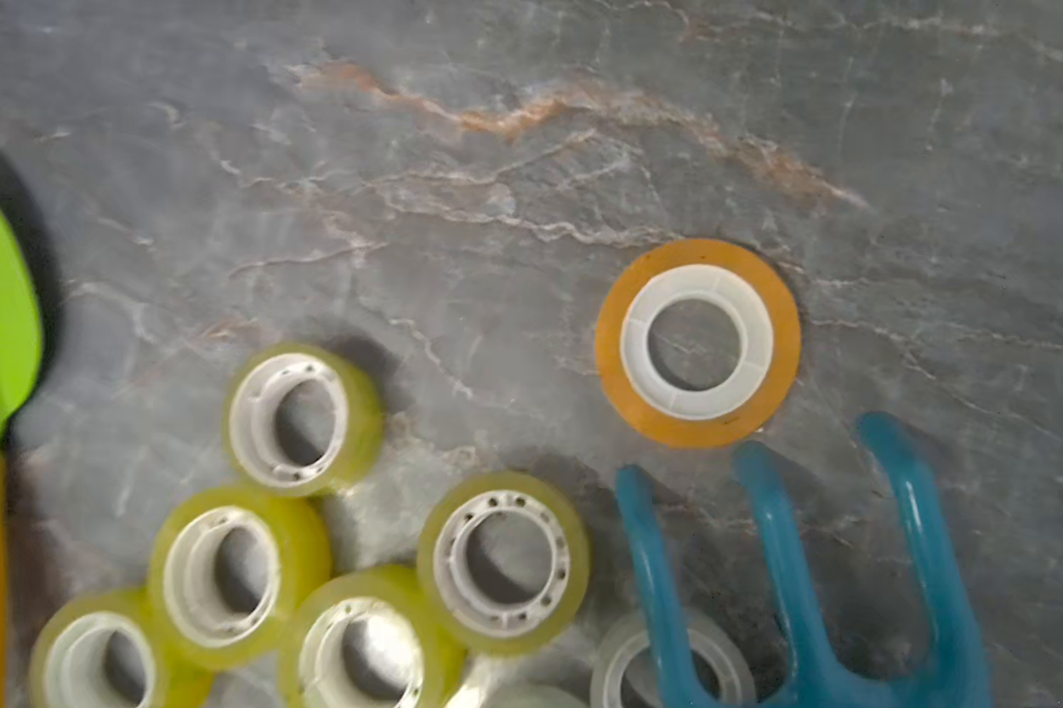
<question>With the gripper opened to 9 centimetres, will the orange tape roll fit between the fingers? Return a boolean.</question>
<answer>true</answer>
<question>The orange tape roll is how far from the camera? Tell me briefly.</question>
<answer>In this image, the depth of the orange tape roll is roughly 15.6 centimetres.</answer>
